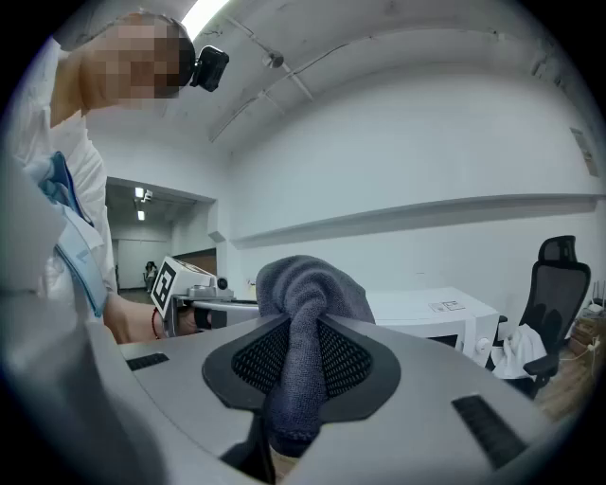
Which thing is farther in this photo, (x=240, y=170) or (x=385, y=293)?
(x=240, y=170)

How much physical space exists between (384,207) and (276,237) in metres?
1.243

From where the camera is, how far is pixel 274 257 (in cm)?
174.5

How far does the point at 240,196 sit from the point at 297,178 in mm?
1085

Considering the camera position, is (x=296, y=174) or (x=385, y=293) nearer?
(x=385, y=293)

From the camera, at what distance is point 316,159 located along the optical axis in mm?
1287

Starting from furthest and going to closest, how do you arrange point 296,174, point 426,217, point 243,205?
point 243,205
point 296,174
point 426,217

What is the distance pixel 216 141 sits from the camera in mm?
1930

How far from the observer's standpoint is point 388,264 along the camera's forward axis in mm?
1052

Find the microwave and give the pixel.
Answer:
[446,317]

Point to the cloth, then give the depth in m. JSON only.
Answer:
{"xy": [307, 294], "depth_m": 0.106}

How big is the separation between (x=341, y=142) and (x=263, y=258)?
159.9 centimetres

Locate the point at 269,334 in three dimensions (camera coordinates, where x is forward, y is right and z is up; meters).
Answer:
(0.080, -0.022, -0.055)

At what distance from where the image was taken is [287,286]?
4.66 inches

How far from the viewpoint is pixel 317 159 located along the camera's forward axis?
1281mm

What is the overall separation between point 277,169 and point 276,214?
0.580 meters

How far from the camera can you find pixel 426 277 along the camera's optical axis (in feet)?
2.890

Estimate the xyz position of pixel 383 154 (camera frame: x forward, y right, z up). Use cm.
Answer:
(95.0, 63.2, 73.7)

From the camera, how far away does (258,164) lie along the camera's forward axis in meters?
1.805
